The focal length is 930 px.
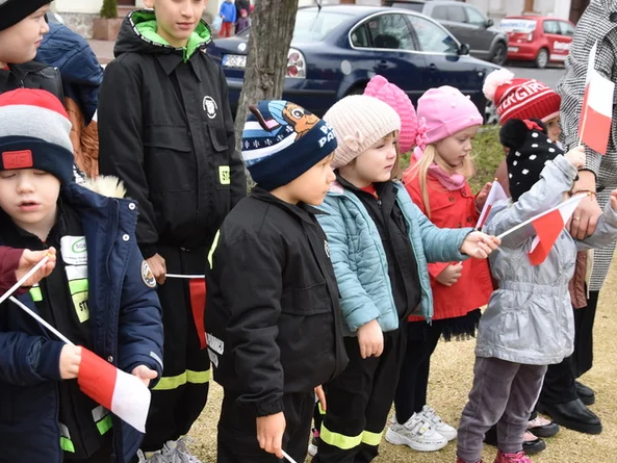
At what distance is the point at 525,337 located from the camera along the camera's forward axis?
11.9 ft

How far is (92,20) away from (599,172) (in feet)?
76.3

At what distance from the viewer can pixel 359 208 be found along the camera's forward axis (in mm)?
3312

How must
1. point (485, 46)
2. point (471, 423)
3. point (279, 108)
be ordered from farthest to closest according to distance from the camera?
point (485, 46) → point (471, 423) → point (279, 108)

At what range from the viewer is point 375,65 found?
12085 millimetres

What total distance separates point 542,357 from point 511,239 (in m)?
0.47

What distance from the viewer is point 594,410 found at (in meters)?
4.70

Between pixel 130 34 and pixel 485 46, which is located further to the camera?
pixel 485 46

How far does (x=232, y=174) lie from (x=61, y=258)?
1058mm

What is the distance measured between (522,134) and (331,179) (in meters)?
1.17

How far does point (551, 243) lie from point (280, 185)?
1.16 m

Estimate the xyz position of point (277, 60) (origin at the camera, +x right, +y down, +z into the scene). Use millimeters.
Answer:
(-268, -1441, 7923)

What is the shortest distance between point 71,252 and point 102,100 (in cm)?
85

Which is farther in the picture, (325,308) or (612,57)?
(612,57)

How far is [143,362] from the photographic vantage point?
261 centimetres

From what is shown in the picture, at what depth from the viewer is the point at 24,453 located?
2.53m

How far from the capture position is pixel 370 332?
3136 millimetres

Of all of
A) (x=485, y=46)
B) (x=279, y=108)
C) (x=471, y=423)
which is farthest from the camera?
(x=485, y=46)

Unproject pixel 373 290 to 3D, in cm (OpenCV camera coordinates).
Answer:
(23, 21, 327)

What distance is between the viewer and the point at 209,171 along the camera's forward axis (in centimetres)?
339

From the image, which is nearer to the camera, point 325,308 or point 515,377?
point 325,308

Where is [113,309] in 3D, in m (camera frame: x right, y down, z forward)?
(-0.55, 0.22, 2.60)

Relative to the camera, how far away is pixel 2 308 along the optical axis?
2597 mm
